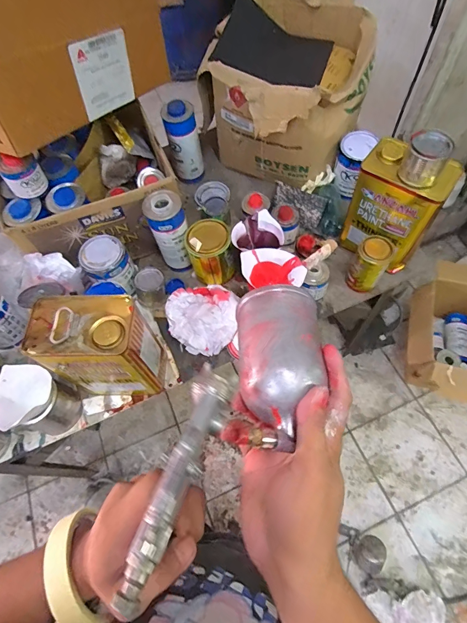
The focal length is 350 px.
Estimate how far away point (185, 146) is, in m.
0.925
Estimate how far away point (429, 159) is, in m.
0.603
